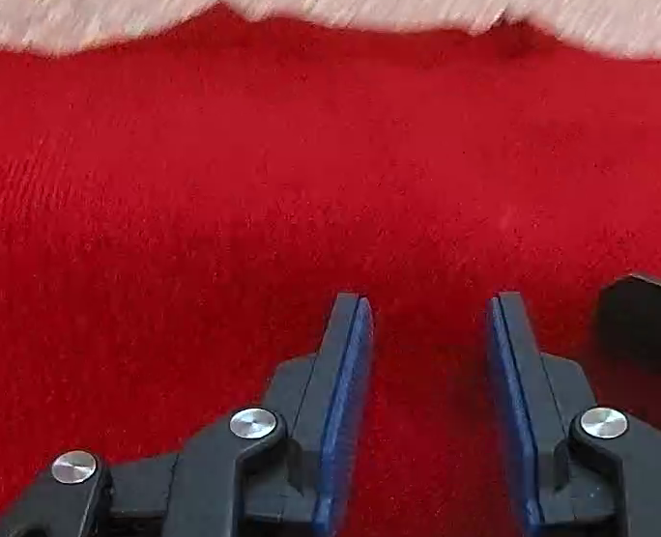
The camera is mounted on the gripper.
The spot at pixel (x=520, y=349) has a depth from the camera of 0.098 m.
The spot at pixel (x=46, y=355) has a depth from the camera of 0.117 m.
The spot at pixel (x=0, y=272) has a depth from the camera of 0.123 m.
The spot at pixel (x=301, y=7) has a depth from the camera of 0.273 m.
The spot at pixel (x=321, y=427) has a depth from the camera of 0.084 m.
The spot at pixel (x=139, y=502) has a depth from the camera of 0.075 m.
